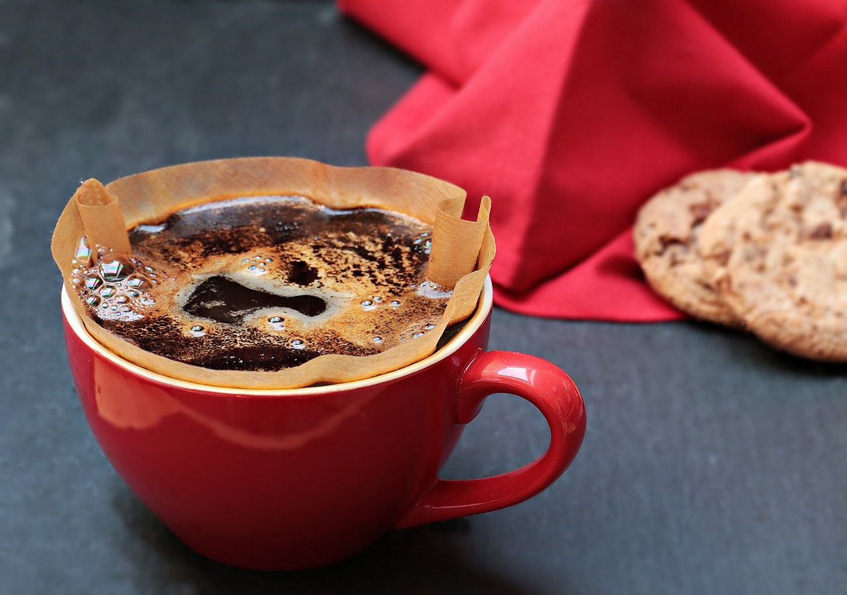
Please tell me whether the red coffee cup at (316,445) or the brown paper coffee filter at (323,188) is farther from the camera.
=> brown paper coffee filter
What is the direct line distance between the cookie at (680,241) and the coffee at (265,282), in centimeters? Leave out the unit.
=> 19.0
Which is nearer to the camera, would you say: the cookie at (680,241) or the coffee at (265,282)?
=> coffee
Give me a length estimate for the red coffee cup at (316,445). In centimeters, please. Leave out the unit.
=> 10.5
